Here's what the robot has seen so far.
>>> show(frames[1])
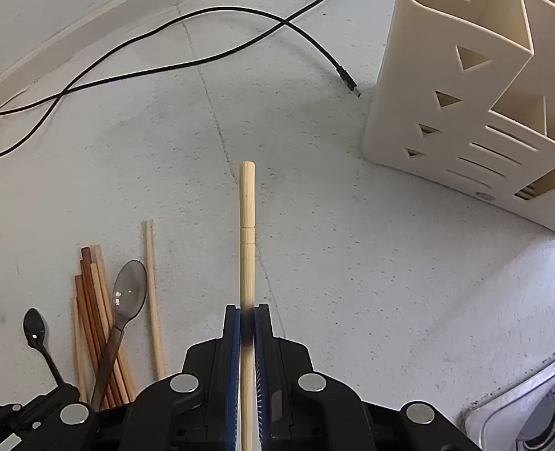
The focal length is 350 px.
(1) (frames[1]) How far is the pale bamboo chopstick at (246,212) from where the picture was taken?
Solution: 12.0 centimeters
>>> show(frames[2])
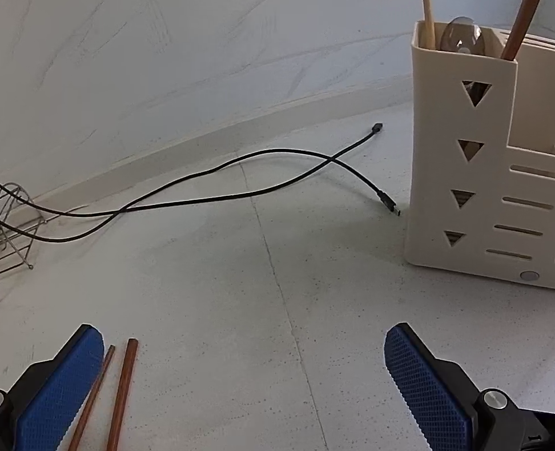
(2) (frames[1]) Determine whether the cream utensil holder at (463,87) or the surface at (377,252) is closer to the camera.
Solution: The cream utensil holder at (463,87)
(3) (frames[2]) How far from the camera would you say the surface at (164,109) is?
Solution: 39.7 centimeters
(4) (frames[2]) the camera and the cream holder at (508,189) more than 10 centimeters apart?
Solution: Yep
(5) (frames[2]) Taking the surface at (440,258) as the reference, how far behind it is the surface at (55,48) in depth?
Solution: 6.0 centimeters
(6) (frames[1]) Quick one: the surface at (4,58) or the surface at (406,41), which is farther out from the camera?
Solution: The surface at (4,58)
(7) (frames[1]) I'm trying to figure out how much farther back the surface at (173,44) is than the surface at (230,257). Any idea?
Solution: 4.5 centimeters
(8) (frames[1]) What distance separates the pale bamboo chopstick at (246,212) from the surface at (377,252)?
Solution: 16.5 centimeters
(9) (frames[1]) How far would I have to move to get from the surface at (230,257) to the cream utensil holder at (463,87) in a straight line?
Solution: 20.2 centimeters
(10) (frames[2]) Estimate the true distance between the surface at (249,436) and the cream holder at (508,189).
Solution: 22.3 centimeters
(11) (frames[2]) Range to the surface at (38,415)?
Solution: 5.9 centimeters
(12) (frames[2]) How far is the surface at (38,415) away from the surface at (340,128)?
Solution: 43.5 centimeters
